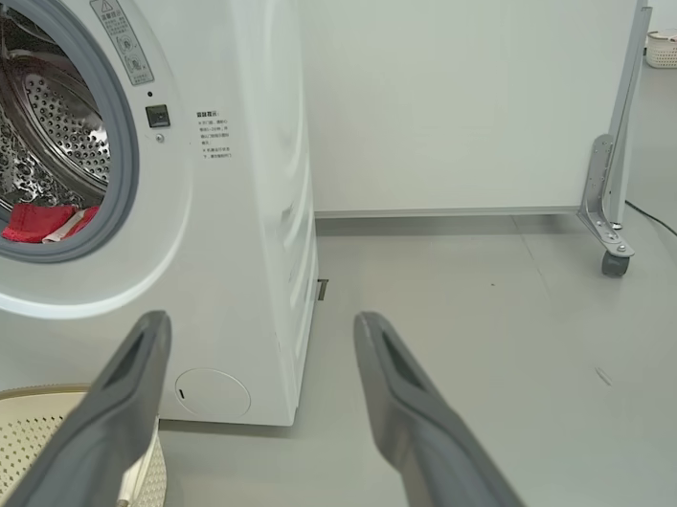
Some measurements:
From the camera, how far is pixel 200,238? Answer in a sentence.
Seen from the camera, pixel 200,238 lies at a depth of 18.5 in.
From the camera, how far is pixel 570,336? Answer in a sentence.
Seen from the camera, pixel 570,336 lies at a depth of 31.7 in.
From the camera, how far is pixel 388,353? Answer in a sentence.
Seen from the camera, pixel 388,353 lies at a depth of 3.9 in.
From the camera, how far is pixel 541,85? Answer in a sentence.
Seen from the camera, pixel 541,85 lies at a depth of 36.7 in.
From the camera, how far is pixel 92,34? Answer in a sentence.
Seen from the camera, pixel 92,34 lies at a depth of 15.2 in.
